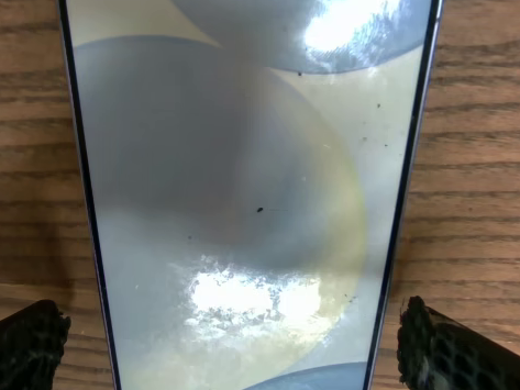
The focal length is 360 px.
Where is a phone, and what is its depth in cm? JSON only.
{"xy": [249, 96], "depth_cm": 7.3}
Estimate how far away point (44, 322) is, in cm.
8.8
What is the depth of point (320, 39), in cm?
7.0
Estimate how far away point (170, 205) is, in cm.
8.2
